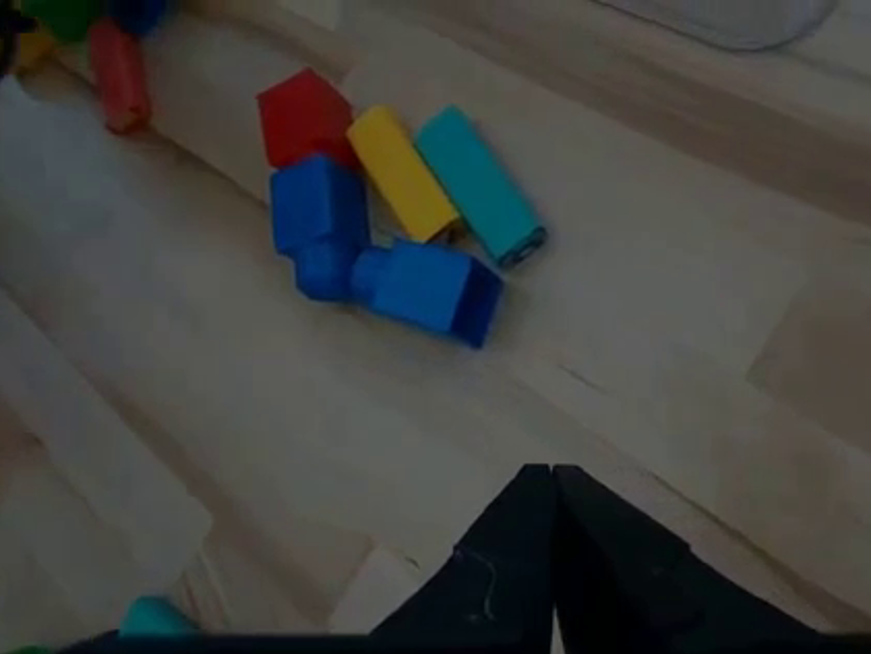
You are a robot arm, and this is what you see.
Which vertical direction in the frame gets the blue block at (495, 207) over to the red block at (303, 104)?
=> up
Does the yellow block at (404, 179) span more than 40 millimeters in width? Answer yes or no.
=> no
Would the red block at (303, 104) need to be nudged right or left to be horizontally centred in the image?
=> right
Which direction, right or left, gets the red block at (303, 104) over to the blue block at (495, 207)?
=> right
With an aperture of 10 millimeters, is the gripper wide enough for the blue block at (495, 207)? Answer yes or no.
=> no
